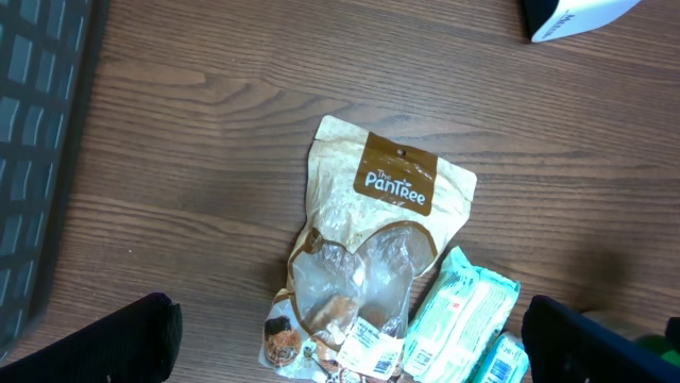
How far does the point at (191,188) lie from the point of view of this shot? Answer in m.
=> 0.304 metres
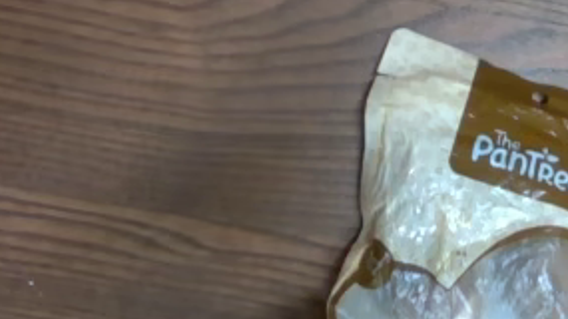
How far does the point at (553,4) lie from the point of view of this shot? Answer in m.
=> 0.301 metres
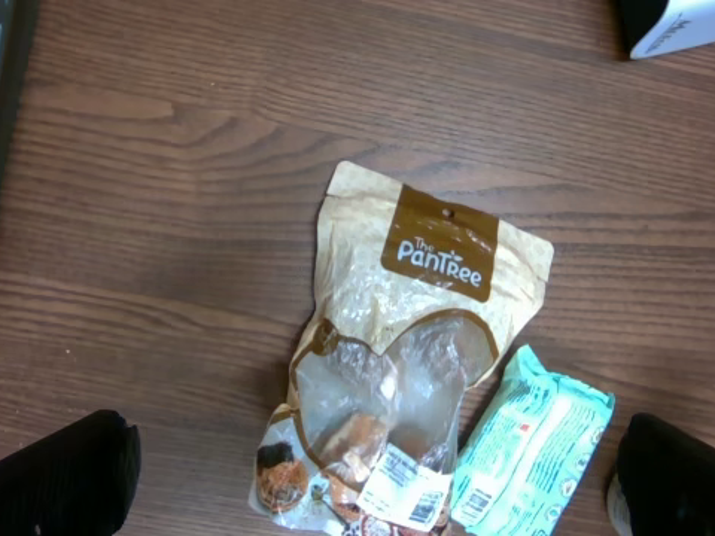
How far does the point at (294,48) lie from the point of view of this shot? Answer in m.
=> 0.311 metres
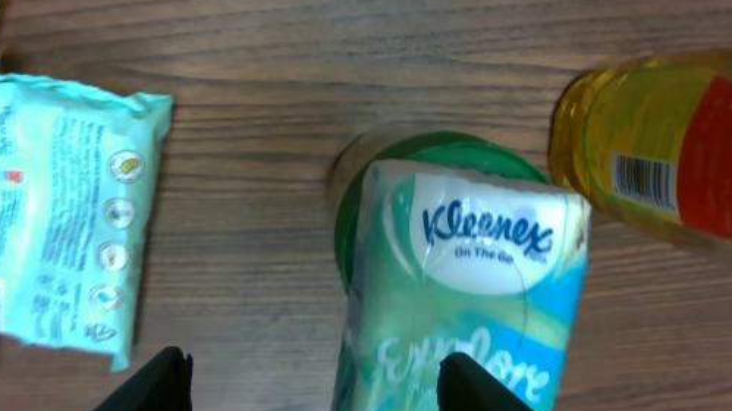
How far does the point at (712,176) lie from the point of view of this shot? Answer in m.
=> 0.135 metres
